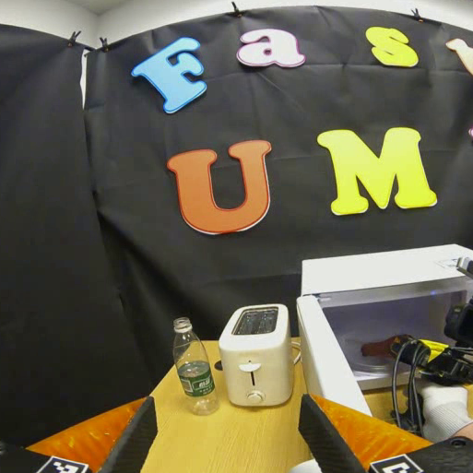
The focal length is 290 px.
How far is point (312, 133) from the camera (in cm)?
75.0
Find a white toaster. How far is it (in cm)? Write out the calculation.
Position in the image: (255, 337)
Edges: (220, 358), (289, 353)
Apparent span = √((289 - 220)² + (358 - 353)²) = 69 px
True span ≈ 11.6 cm
Distance = focal length × true span / apparent span = 290 × 11.6 / 69 = 48.8 cm
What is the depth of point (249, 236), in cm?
81.8
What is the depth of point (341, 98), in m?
0.709
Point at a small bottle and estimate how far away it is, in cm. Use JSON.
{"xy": [194, 367], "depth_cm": 46.0}
